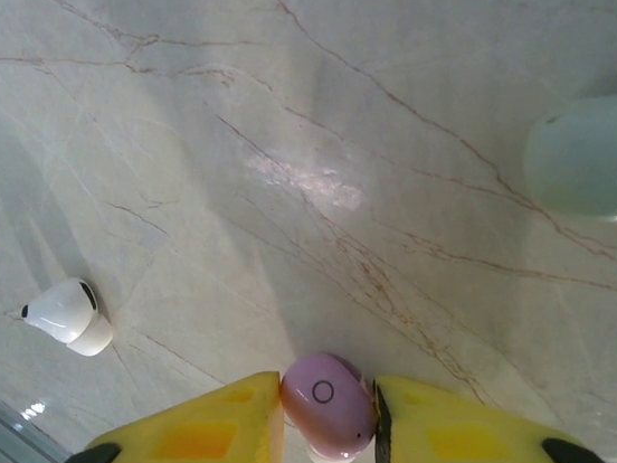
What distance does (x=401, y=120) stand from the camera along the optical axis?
0.068m

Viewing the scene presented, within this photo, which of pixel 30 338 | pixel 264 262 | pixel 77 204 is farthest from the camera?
pixel 30 338

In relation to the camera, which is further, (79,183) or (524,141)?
(79,183)

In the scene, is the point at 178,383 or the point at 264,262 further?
the point at 178,383

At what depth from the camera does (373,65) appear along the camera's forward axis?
2.63 inches

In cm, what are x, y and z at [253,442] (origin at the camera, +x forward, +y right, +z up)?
(6.4, -0.8, -3.1)

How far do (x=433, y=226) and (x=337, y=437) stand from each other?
45 mm

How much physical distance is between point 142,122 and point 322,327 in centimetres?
5.8

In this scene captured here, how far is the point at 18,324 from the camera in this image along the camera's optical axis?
6.32 inches

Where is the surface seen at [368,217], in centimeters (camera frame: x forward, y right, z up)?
(7.7, 1.1, 0.2)

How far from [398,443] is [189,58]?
7.5 cm

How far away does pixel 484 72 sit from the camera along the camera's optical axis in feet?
0.197

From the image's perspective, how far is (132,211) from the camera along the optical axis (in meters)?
0.107

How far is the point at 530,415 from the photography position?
0.077 m

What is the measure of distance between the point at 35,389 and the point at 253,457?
0.512ft

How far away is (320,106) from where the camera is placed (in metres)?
0.074

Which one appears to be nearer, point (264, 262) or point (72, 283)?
point (264, 262)

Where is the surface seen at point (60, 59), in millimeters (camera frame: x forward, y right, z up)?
(98, -55, 38)

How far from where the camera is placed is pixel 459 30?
0.060 metres

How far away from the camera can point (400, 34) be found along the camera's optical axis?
0.208 feet

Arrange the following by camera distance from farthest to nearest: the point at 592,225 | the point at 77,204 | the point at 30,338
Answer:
the point at 30,338 > the point at 77,204 > the point at 592,225

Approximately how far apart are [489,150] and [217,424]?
6.0cm

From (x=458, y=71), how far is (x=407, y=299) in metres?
0.040
